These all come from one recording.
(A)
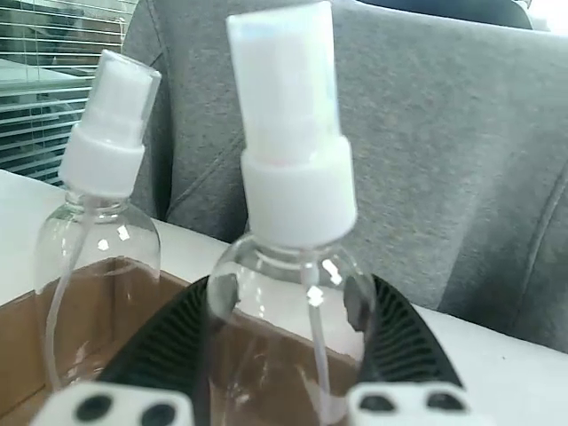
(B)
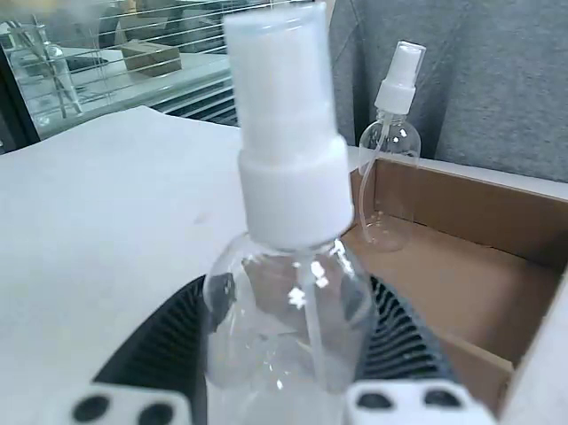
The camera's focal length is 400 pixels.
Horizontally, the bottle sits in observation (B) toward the right.
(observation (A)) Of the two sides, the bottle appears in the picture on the left.
